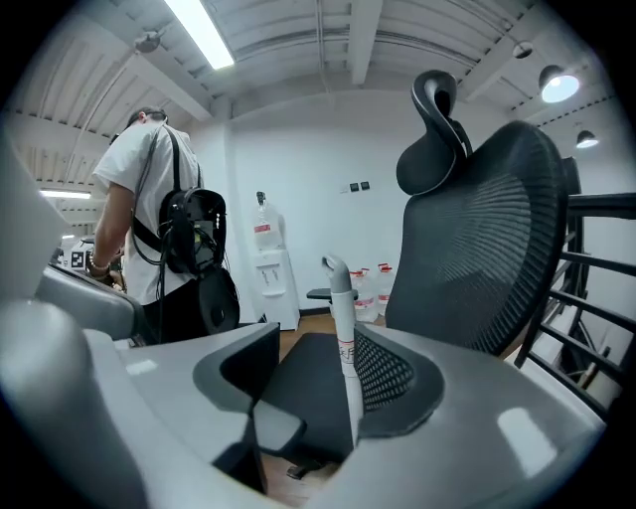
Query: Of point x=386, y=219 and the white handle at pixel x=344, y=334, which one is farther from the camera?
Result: point x=386, y=219
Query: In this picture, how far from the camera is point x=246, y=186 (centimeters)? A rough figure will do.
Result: 148 centimeters
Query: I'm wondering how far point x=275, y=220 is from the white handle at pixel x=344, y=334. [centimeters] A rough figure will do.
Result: 140 centimeters
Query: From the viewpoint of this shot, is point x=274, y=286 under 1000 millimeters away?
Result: no
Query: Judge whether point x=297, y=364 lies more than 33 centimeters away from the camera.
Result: yes
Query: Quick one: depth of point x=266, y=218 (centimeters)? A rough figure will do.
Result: 137 centimeters
